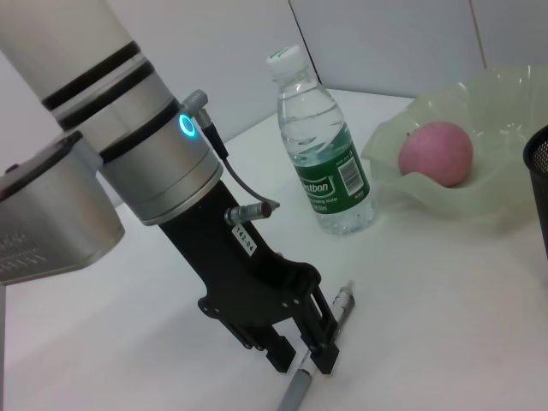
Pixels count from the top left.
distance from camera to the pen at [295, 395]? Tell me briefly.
35.5 centimetres, roughly.
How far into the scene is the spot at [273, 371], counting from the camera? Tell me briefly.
Close to 38.8 centimetres.
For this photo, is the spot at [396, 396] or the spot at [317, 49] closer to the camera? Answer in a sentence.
The nearer one is the spot at [396, 396].
